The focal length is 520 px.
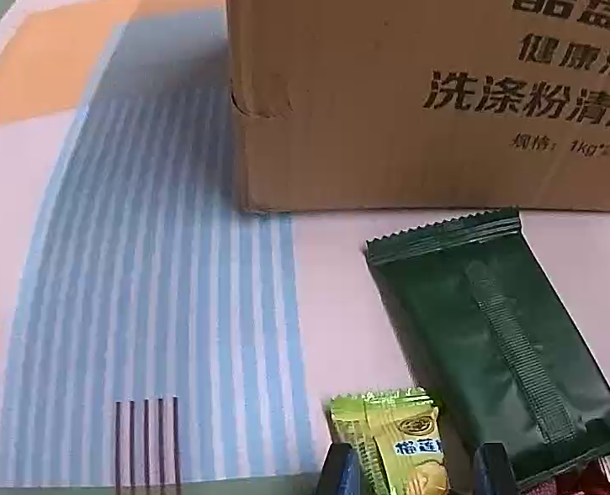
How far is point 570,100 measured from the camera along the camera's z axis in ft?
0.431

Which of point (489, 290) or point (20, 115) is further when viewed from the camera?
point (20, 115)

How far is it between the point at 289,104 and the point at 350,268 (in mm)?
57

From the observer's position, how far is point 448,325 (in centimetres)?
14.1

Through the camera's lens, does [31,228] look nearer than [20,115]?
Yes

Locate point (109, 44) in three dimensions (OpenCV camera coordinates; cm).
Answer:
(-11.0, -11.2, 25.3)

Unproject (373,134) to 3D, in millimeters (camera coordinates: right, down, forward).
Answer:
(18, -32, 144)

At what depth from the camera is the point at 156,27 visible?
0.262m

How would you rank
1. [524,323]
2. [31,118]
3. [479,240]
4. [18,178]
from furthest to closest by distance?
[31,118] > [18,178] > [479,240] > [524,323]

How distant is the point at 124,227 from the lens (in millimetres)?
175

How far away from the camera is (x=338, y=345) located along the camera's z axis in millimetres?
147

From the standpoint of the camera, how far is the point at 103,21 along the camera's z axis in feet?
0.888

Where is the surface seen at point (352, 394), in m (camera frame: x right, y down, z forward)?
(0.012, 0.040, 0.136)

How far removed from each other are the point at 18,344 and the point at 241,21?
0.117m

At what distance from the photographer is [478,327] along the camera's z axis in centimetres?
13.9

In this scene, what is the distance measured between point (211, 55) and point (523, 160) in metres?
0.159

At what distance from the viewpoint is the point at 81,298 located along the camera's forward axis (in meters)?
0.158

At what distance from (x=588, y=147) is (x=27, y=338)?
19.0cm

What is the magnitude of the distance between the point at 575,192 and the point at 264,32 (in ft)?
0.394

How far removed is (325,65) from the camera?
12.4 centimetres

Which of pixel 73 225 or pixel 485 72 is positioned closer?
pixel 485 72

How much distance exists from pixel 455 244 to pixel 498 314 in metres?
0.029

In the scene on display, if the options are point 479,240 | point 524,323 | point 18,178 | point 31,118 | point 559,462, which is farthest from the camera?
point 31,118
